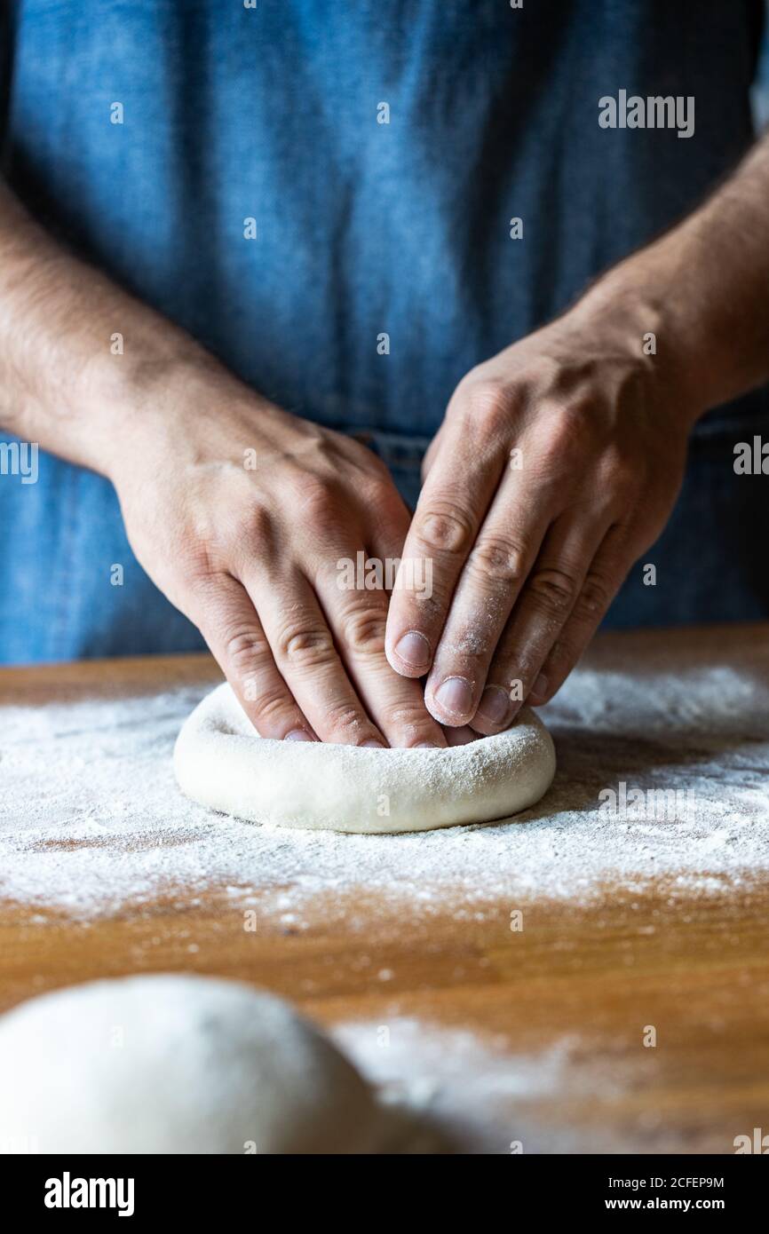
physical length of the flattened dough disc at pixel 356,777	16 cm.
the flattened dough disc at pixel 356,777 camera depth	76 cm.
